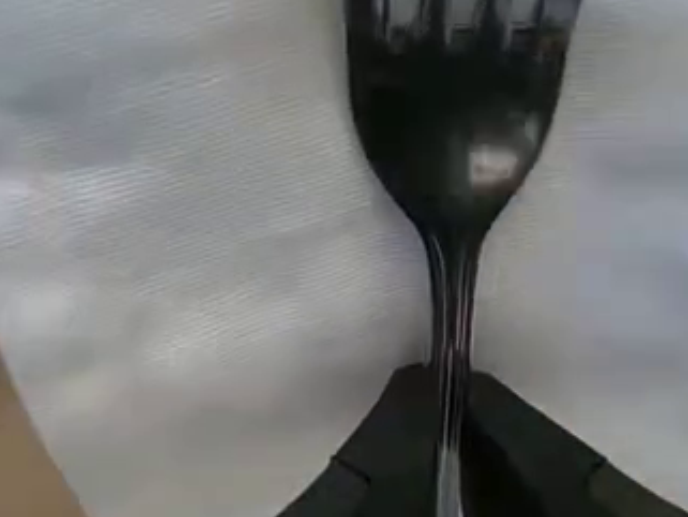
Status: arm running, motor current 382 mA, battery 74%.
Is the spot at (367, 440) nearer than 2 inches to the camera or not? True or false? false
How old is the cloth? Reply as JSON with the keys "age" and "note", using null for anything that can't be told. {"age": null, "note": "The photo does not show how old the cloth is, so I can't tell."}
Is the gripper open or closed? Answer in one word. Closed
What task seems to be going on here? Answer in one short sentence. The gripper seems to be picking up or placing a fork on a white cloth.
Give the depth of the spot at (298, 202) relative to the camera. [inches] 3.7
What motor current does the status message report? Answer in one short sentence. The reported motor current is 382 mA.
